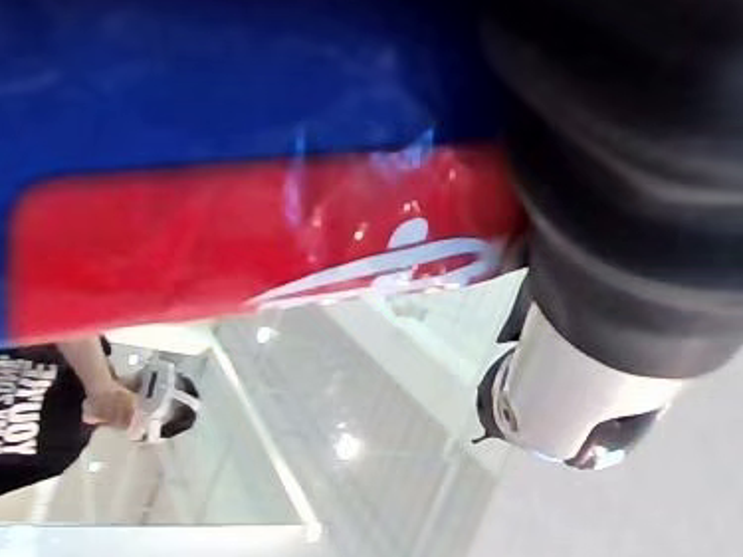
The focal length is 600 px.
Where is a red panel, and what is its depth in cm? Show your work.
Pixel: (250, 246)
Edges: (10, 264), (514, 197)
Apparent span = sqrt((514 - 10)**2 + (264 - 197)**2) = 508 px
True span ~ 5.2 cm
Depth = focal length * true span / apparent span = 600 * 5.2 / 508 = 6.1 cm
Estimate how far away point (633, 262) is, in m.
0.068
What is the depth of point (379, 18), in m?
0.062
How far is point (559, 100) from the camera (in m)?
0.061
